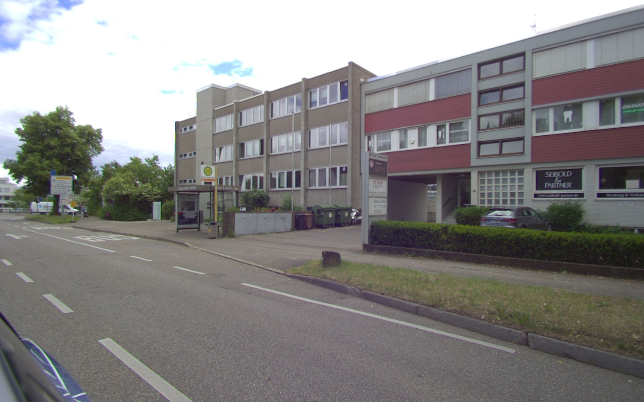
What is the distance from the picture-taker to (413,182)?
103 ft

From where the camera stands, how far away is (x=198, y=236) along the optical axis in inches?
600

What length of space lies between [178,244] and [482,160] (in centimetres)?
1698

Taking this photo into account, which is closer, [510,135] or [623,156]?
[623,156]

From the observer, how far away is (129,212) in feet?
128

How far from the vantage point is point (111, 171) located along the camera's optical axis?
1615 inches

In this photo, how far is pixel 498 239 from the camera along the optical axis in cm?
854

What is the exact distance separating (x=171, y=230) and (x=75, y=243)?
521 cm

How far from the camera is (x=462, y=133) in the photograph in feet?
68.5

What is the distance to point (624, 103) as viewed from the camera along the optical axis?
16018 mm

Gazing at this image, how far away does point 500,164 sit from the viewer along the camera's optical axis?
19296 mm

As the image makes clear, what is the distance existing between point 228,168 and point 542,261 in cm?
3180

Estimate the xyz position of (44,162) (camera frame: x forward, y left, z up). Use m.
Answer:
(41.85, 34.04, 4.58)

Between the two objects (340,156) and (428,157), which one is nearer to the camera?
(428,157)

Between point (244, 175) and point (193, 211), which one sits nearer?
point (193, 211)

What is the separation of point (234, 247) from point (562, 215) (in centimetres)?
1547

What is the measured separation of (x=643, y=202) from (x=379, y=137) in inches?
577

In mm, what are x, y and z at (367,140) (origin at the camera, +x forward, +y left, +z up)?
(25301, -3781, 4403)

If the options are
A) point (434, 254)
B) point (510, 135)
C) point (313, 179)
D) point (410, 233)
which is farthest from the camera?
point (313, 179)

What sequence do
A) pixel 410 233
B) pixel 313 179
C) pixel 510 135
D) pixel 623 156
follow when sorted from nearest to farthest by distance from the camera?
pixel 410 233 → pixel 623 156 → pixel 510 135 → pixel 313 179

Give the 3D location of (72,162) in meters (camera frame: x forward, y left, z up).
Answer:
(45.67, 33.35, 4.93)

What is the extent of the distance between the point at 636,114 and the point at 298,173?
25267mm

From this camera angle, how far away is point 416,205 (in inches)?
1254
